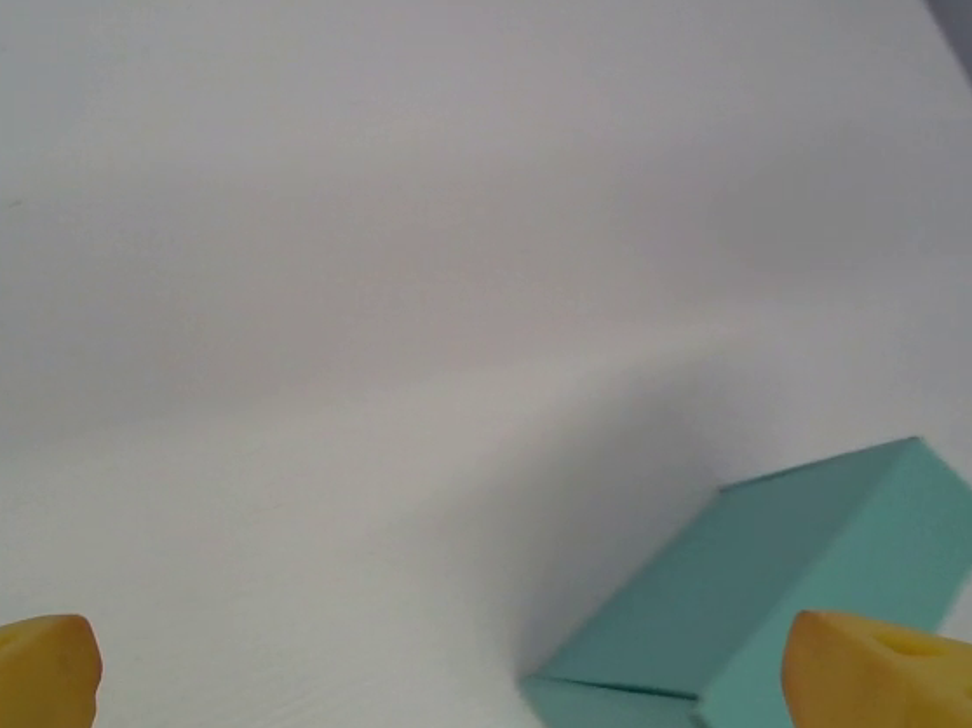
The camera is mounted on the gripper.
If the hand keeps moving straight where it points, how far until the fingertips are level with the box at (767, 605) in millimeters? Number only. 90
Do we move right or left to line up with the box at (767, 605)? right
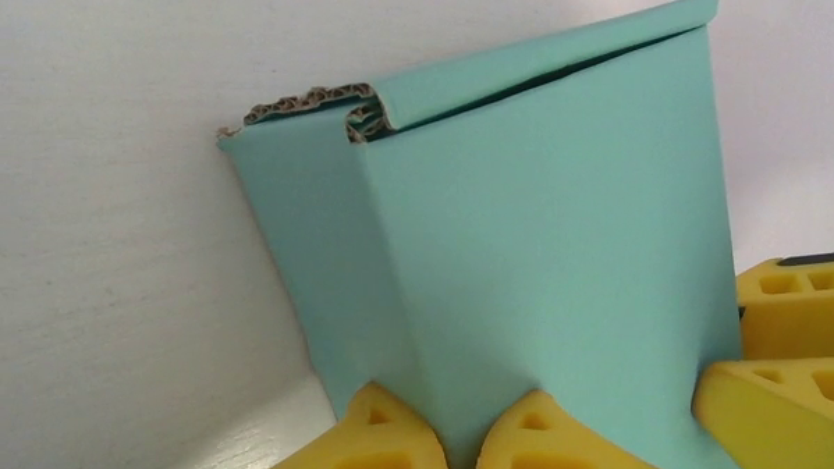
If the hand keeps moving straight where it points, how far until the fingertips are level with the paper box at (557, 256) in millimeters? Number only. 8
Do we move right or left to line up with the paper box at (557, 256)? right
